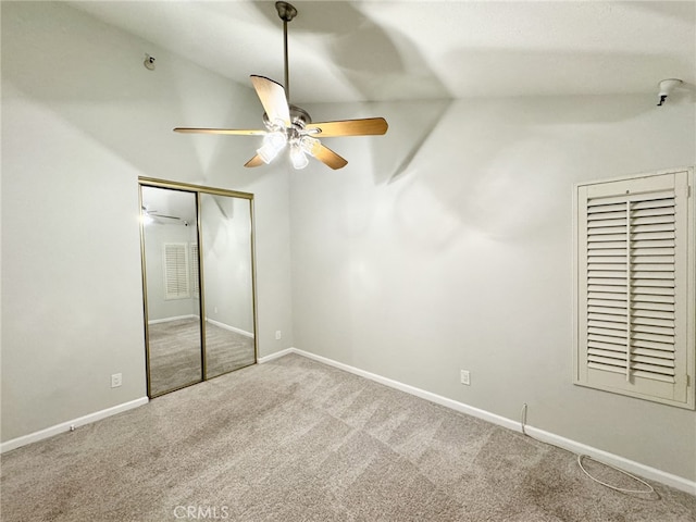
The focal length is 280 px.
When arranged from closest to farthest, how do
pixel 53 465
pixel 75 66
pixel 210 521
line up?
pixel 210 521 < pixel 53 465 < pixel 75 66

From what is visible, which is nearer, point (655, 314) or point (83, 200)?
point (655, 314)

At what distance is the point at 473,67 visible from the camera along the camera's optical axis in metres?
1.88

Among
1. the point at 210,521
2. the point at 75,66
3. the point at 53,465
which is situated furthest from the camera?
the point at 75,66

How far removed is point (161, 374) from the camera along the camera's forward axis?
288cm

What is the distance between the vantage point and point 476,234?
2.38 m

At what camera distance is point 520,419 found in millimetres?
2232

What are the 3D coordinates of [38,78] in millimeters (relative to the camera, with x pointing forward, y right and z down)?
(2152, -2411, -1420)

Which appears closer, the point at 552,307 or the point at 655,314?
the point at 655,314

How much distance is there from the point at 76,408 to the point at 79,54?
9.81ft

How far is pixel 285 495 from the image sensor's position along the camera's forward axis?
1.68 metres

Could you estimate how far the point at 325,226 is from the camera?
354 cm

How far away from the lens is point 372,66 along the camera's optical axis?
2230 millimetres

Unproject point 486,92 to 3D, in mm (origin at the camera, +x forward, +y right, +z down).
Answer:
(2199, 1104, -1338)

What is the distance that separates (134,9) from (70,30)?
57 cm

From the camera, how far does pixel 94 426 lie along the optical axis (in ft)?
7.72

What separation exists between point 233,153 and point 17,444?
317 centimetres

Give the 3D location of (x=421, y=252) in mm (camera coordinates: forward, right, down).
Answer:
(2725, 724, -80)

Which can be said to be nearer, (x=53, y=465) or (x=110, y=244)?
(x=53, y=465)

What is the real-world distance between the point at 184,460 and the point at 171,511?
1.39ft

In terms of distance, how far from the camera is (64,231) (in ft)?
7.45

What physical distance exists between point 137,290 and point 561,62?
3744mm

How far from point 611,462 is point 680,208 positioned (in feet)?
5.57
